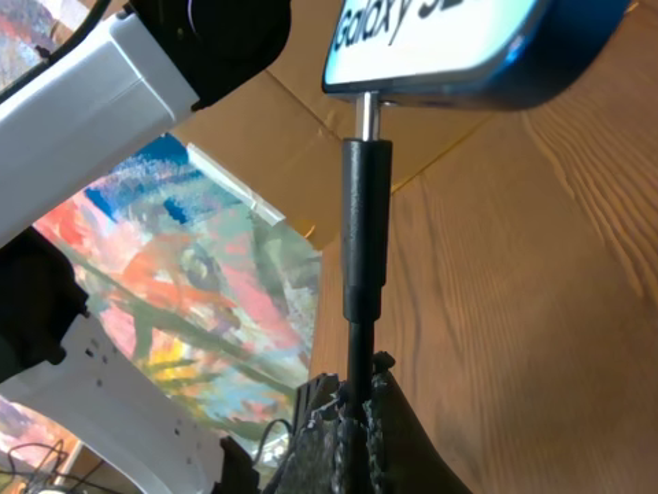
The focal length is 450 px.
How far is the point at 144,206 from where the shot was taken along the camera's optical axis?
943mm

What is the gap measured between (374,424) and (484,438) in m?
0.386

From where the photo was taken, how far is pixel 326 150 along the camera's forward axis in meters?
0.821

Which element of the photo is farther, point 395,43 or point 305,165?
point 305,165

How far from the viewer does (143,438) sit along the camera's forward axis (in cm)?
36.8

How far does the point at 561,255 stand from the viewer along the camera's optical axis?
1.520 ft

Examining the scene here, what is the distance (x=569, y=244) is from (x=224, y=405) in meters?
1.185

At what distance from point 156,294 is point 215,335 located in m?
0.186

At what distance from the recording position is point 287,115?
2.584 ft

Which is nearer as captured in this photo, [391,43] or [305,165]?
[391,43]

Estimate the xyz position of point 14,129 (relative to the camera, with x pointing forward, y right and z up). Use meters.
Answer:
(0.222, -0.154, 0.058)

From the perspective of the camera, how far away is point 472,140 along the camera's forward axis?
0.746 metres

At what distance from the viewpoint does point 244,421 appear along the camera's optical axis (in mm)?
1428

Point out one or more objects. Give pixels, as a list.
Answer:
- charger [365,225]

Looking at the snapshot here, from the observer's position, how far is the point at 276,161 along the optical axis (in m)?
0.844

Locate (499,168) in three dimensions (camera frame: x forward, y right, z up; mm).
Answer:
(641, 250, 115)

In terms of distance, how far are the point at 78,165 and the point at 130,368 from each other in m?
0.205

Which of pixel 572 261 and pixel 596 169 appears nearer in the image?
pixel 572 261
